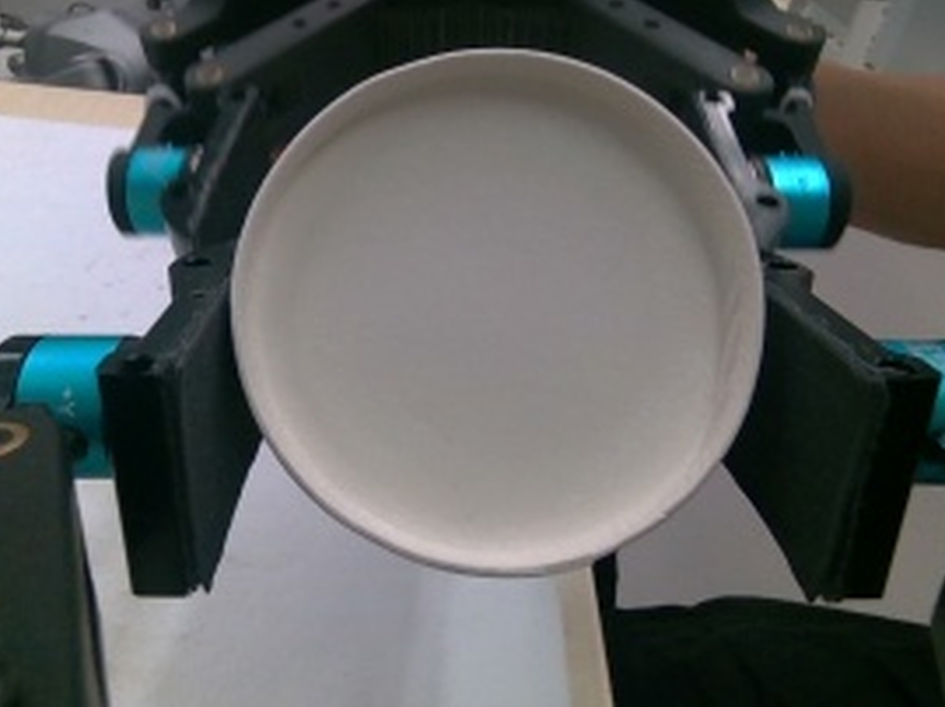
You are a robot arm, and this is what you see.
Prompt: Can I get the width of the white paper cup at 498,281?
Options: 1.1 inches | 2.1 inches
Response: 2.1 inches

